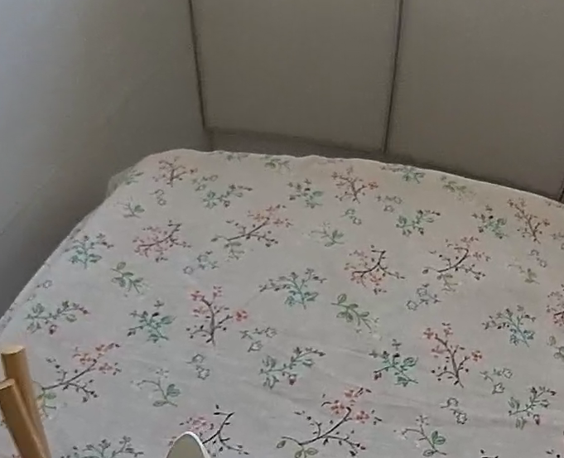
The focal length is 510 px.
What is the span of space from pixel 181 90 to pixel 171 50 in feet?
0.35

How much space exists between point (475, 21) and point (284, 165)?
0.55m

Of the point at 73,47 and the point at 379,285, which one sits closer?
the point at 379,285

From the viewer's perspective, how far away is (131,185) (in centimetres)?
55.1

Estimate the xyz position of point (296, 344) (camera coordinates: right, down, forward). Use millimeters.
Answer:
(12, 92, 399)

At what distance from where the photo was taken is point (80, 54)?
0.65m

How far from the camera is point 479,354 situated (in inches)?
15.64

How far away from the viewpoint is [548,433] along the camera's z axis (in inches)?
13.40

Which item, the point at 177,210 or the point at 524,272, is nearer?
the point at 524,272

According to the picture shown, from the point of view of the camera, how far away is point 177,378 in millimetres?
370

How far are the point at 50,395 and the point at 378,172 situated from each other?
40.8 centimetres

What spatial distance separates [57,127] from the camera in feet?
2.07

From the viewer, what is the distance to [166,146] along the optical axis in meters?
0.98

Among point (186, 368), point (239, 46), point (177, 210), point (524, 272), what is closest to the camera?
point (186, 368)

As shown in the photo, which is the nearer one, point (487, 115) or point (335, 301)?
point (335, 301)

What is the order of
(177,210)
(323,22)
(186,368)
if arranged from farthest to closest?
(323,22) > (177,210) > (186,368)

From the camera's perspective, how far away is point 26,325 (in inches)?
15.00

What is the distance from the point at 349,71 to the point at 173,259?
2.167 ft

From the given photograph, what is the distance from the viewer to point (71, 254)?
1.478ft

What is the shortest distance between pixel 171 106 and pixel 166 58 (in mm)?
100

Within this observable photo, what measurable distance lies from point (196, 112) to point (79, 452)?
888 mm

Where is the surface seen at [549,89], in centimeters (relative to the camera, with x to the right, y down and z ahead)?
(51.8, -29.9, 87.0)

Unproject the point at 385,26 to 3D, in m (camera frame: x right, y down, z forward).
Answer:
(0.200, -0.389, 0.899)
